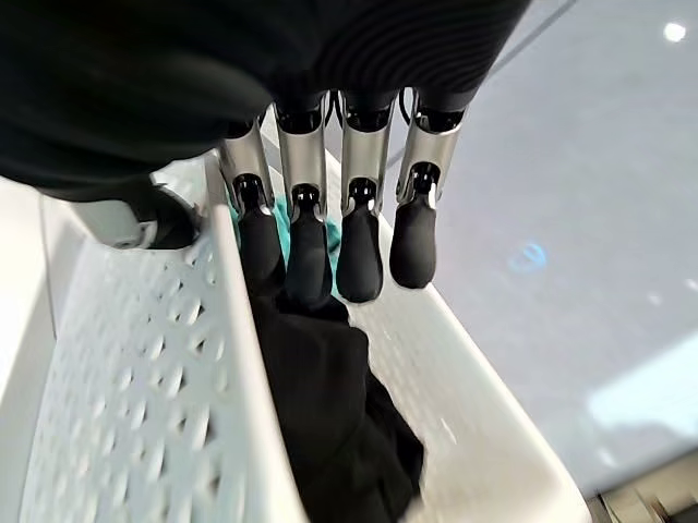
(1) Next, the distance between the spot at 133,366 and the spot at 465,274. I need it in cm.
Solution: 62.6 cm
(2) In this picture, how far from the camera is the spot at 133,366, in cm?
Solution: 13.0 cm
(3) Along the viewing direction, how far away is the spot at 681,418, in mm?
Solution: 522 mm
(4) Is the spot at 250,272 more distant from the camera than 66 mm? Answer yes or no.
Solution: yes
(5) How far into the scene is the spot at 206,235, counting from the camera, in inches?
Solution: 4.2 in
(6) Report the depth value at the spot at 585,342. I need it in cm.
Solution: 57.9 cm
